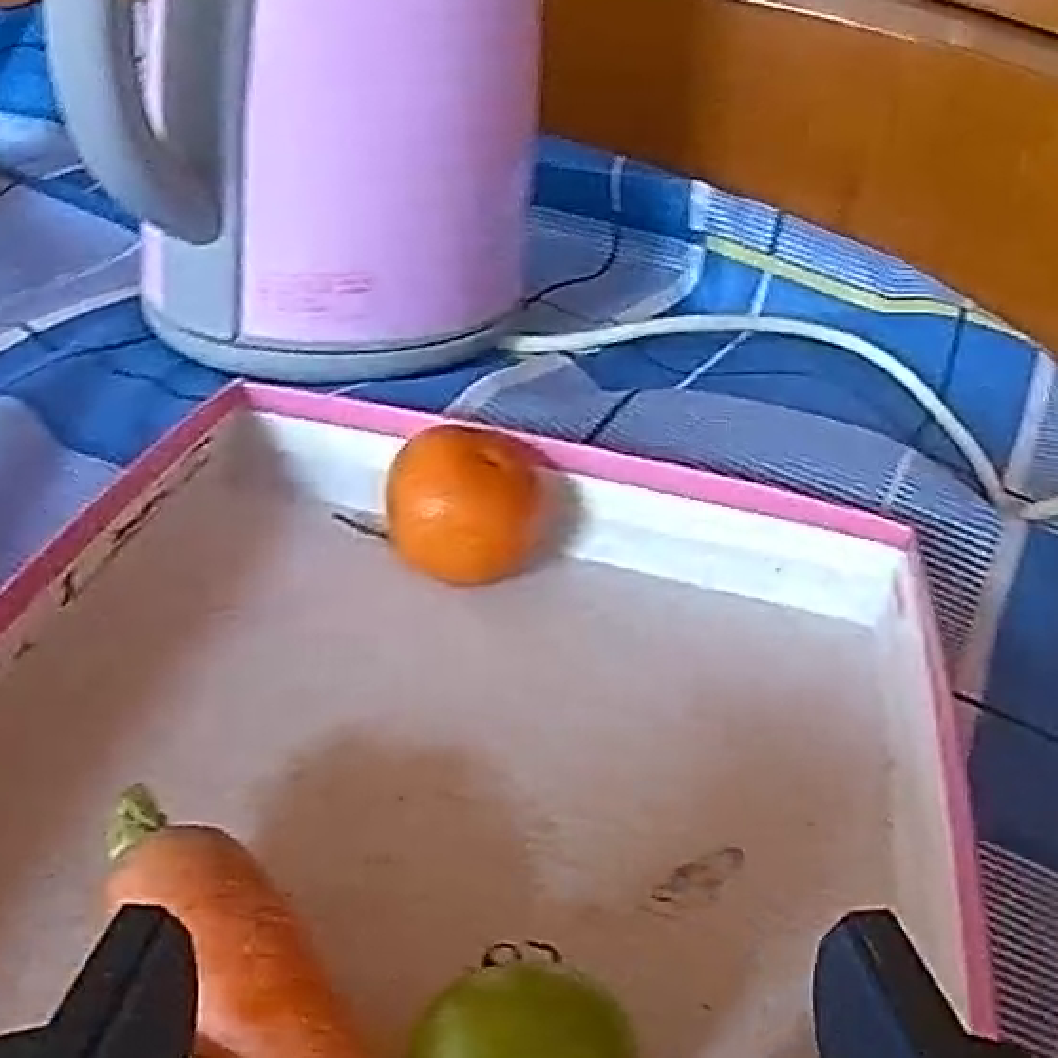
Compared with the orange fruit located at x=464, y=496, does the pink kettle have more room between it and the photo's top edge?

no

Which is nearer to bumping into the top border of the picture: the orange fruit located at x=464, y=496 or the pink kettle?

the pink kettle

